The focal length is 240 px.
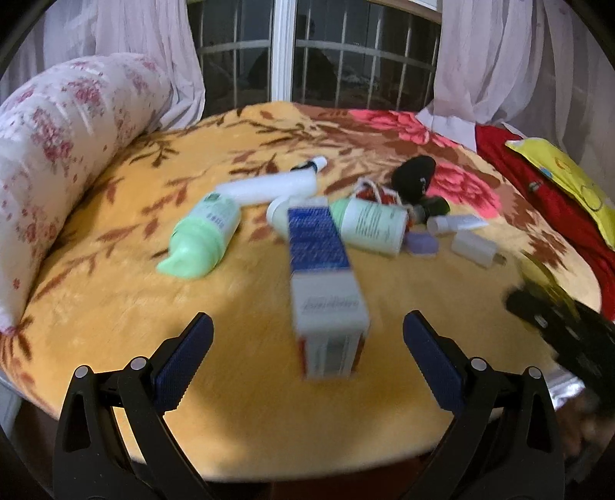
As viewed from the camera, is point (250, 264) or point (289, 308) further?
point (250, 264)

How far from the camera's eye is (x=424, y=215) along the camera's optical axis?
274mm

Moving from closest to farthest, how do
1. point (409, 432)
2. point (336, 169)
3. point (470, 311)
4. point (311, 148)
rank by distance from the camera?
point (409, 432) < point (470, 311) < point (336, 169) < point (311, 148)

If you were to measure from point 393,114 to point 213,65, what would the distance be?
578mm

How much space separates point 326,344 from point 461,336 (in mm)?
116

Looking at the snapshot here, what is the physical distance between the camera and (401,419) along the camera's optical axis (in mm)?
105

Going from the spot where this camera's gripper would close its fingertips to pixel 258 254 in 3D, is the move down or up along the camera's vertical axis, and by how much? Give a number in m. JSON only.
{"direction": "up", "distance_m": 0.031}

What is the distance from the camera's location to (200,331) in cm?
9.1

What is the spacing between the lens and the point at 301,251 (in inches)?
4.83

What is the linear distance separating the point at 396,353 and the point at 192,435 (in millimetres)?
136

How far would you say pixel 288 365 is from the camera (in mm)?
127

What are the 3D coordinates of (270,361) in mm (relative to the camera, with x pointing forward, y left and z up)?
(129, 24, -66)

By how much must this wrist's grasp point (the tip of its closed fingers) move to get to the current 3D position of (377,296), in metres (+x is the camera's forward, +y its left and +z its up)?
(0.036, -0.050, 0.001)

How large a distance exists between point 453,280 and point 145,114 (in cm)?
63.1

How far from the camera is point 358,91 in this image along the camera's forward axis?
25.33 inches

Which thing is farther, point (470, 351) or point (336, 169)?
point (336, 169)

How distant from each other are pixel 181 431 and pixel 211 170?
1.067 feet

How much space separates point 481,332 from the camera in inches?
5.52

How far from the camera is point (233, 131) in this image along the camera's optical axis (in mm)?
443

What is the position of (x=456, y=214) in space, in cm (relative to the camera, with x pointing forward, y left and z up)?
(30.2, -21.9, 5.4)

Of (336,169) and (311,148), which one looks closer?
(336,169)

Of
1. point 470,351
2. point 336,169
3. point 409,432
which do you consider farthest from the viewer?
point 336,169

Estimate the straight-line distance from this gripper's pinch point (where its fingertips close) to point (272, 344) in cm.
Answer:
3.3

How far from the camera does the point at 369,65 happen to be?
0.574 meters

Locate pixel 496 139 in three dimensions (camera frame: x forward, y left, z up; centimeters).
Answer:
(45.4, -52.8, 31.2)

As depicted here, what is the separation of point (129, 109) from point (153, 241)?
327mm

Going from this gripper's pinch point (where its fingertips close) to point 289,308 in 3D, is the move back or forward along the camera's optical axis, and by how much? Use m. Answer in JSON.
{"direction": "forward", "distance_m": 0.027}
